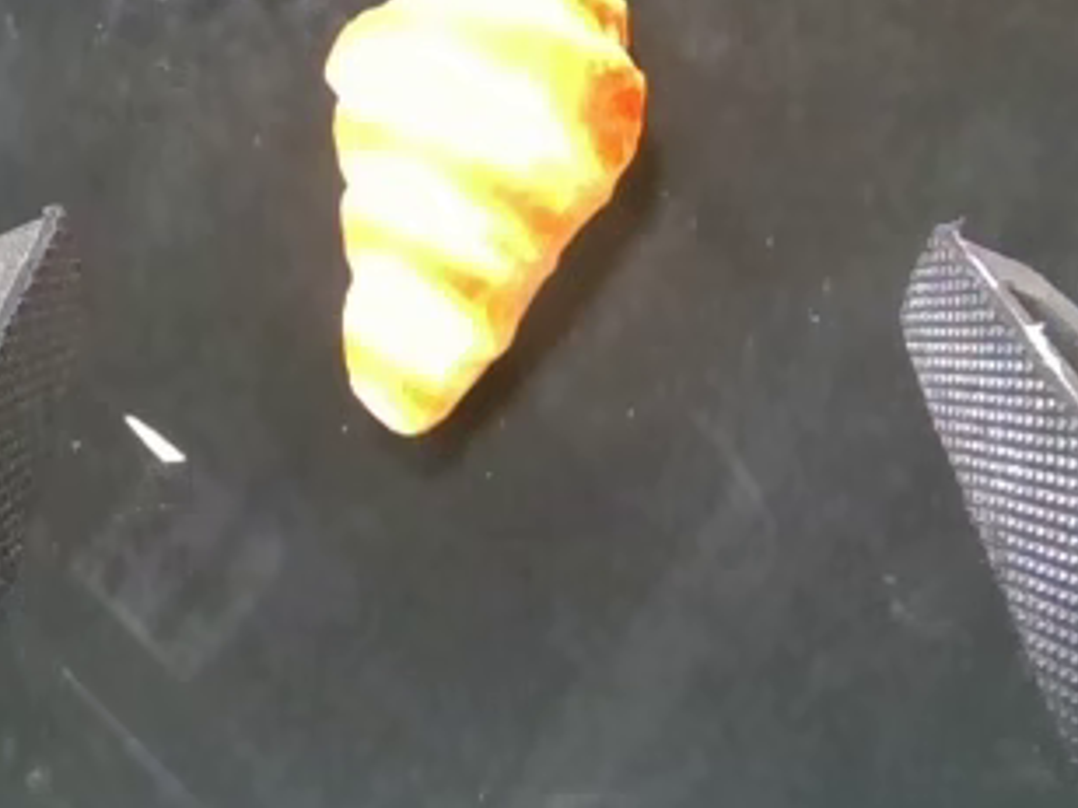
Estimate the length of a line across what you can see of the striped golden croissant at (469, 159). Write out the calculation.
Actual size: about 7.4 cm
Edge pixels: (343, 168), (633, 149)
Size in the image = sqrt((633 - 343)^2 + (168 - 149)^2) = 291 px
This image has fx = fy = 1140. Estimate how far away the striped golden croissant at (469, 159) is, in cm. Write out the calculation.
Depth = focal length * actual size / size in the image = 1140 * 7.4 / 291 = 29.0 cm
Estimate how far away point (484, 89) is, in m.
0.28
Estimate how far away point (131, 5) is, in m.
0.37
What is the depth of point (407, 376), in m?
0.29
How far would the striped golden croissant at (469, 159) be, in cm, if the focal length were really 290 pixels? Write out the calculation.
Depth = focal length * actual size / size in the image = 290 * 7.4 / 291 = 7.4 cm
